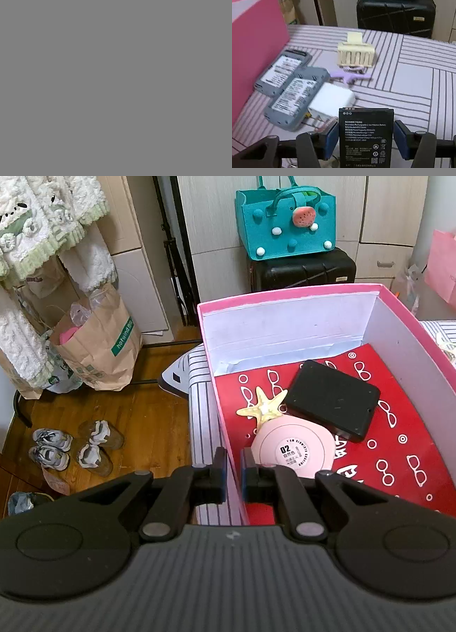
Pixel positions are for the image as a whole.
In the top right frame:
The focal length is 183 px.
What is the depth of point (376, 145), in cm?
13.0
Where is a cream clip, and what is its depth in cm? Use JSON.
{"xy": [355, 54], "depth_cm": 25.9}
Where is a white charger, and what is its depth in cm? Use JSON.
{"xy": [332, 100], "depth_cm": 21.5}
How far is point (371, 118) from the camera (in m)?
0.13
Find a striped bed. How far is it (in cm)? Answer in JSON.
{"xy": [416, 71], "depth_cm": 26.8}
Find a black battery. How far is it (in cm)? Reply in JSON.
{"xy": [366, 138], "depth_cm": 13.0}
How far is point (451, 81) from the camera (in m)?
0.25
